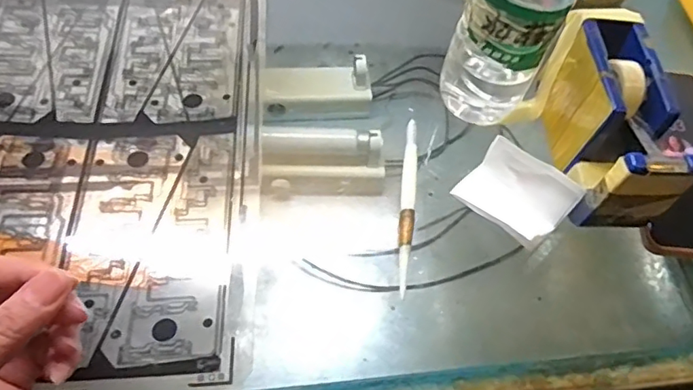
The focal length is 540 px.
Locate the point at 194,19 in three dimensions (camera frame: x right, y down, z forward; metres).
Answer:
(-0.123, -0.142, 0.436)

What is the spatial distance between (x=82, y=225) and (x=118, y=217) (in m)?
0.022

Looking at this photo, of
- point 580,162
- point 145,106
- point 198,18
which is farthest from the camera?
point 198,18

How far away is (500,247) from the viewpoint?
547mm

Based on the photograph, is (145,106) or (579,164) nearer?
(579,164)

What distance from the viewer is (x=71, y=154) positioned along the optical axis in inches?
14.44

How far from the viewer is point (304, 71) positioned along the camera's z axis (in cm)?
59.4

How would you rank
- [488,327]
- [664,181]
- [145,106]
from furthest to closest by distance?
[488,327] → [145,106] → [664,181]

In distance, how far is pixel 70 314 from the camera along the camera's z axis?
257 mm

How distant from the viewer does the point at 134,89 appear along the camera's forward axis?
39.9 centimetres

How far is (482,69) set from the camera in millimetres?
396

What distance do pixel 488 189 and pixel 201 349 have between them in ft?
0.695

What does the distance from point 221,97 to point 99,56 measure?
0.103 metres

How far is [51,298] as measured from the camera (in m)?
0.244

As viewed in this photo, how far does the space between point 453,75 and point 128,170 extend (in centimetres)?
24.0

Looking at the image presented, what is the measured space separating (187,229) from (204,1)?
0.212 meters

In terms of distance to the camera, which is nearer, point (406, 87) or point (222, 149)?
point (222, 149)

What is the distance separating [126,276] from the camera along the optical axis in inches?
12.90

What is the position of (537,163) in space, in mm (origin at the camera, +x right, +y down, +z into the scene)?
(124, -21, 346)

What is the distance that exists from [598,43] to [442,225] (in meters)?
0.258

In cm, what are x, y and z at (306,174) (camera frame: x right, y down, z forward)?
(-4.1, -2.1, 54.9)

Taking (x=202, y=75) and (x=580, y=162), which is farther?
(x=202, y=75)

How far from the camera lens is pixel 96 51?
41.8 cm
